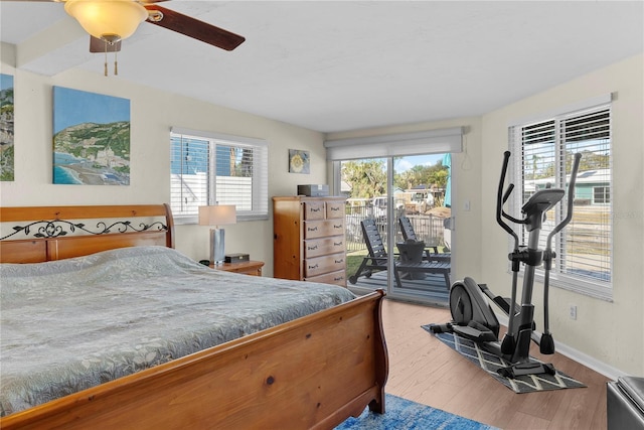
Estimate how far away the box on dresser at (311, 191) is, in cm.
518.4
